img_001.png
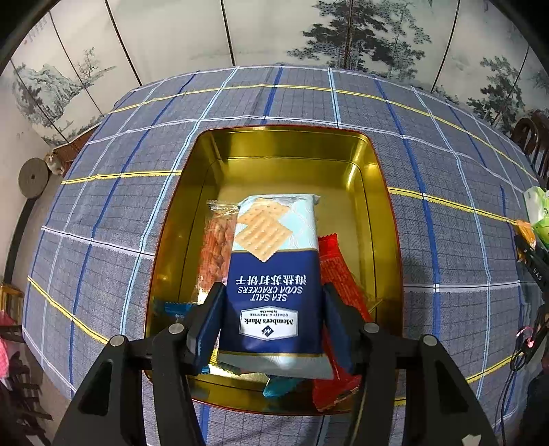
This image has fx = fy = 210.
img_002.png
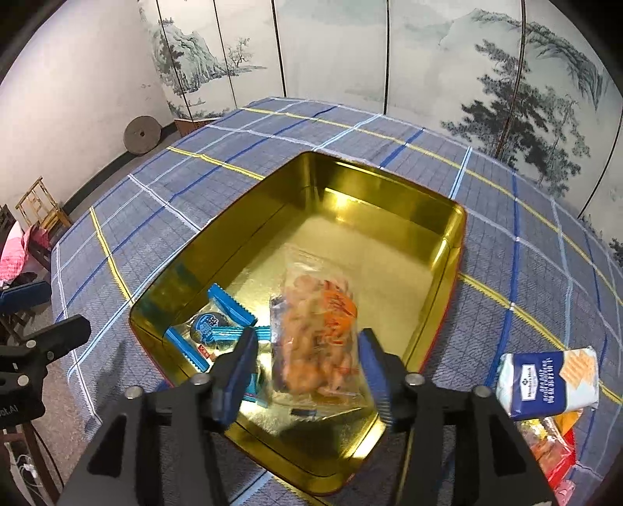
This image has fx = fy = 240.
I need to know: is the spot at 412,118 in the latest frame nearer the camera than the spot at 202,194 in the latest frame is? nope
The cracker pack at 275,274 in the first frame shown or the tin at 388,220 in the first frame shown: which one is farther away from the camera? the tin
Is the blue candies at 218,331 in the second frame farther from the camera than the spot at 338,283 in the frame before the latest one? yep
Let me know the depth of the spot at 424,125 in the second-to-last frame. 0.26 meters
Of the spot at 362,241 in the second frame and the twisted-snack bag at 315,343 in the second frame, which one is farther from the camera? the spot at 362,241 in the second frame
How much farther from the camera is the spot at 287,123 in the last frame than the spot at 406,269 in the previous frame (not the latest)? 0.24 meters
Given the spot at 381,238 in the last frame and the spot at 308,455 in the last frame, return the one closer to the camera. the spot at 308,455 in the last frame
